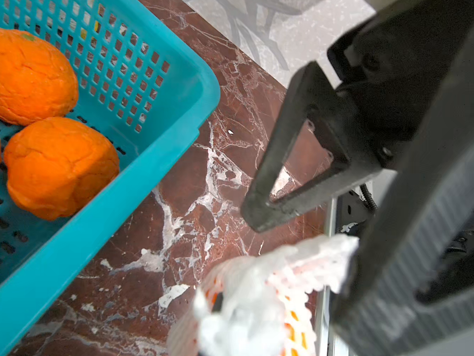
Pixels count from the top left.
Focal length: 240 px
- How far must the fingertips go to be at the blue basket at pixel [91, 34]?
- 226 millimetres
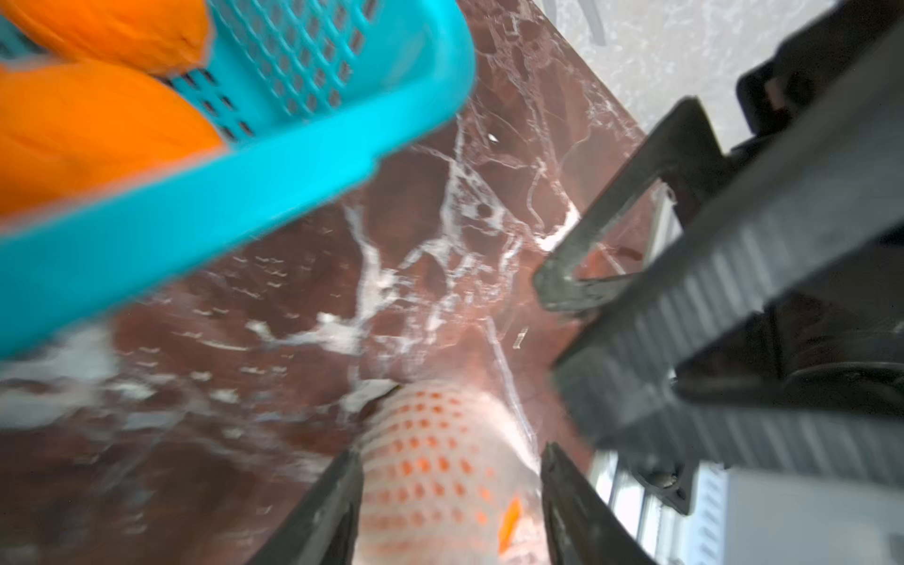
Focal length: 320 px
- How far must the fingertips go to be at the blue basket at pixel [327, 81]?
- 153 millimetres
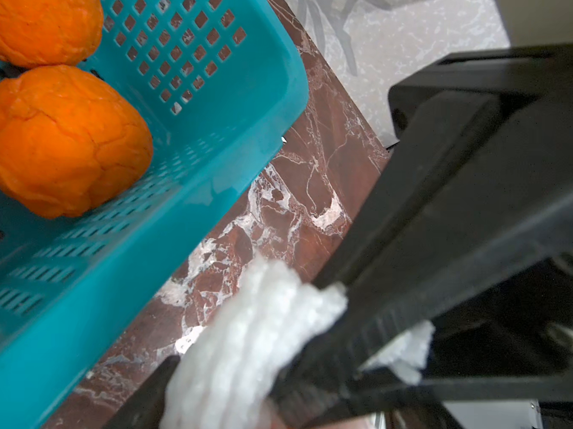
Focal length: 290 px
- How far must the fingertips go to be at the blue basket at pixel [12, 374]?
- 69 millimetres
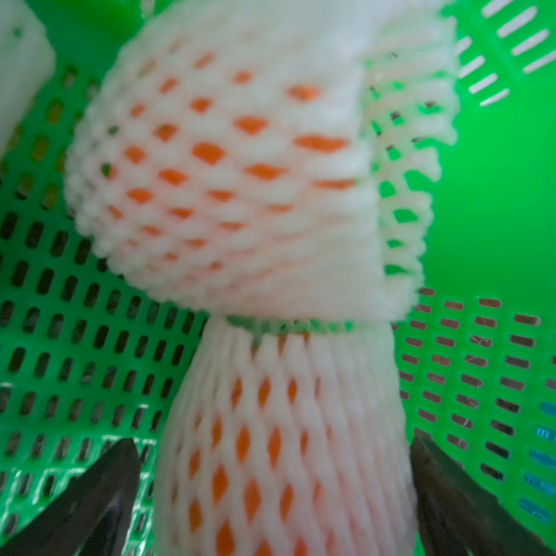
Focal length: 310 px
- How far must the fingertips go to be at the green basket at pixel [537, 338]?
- 96 millimetres
